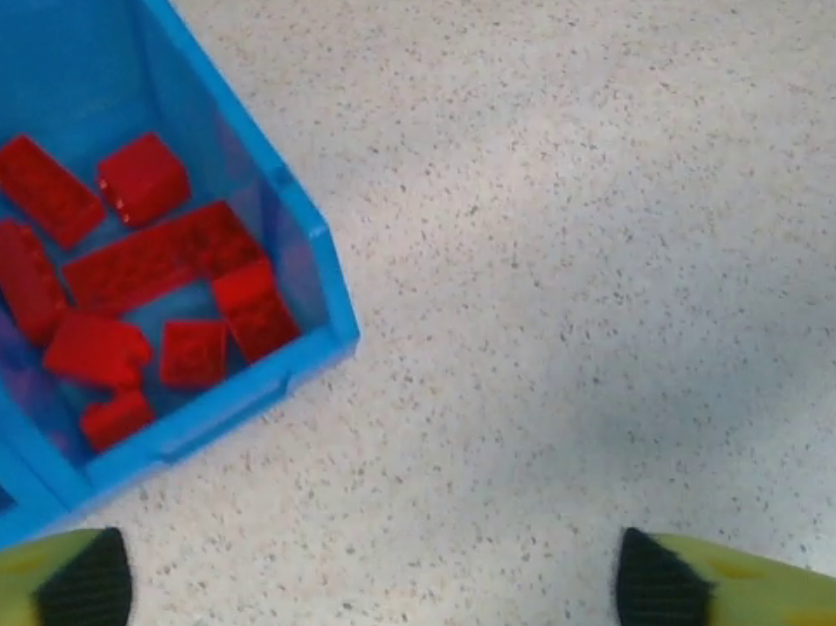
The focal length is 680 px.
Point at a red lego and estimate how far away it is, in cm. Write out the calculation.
Position in the image: (23, 170)
Edges: (1, 150), (89, 231)
Span in the image = √((89 - 1)² + (231 - 150)²) = 120 px
Actual span ≈ 6.8 cm
Depth = focal length · actual span / span in the image = 680 · 6.8 / 120 = 38.5 cm
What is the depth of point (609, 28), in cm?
49.6
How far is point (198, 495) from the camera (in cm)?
35.0
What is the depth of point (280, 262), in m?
0.34
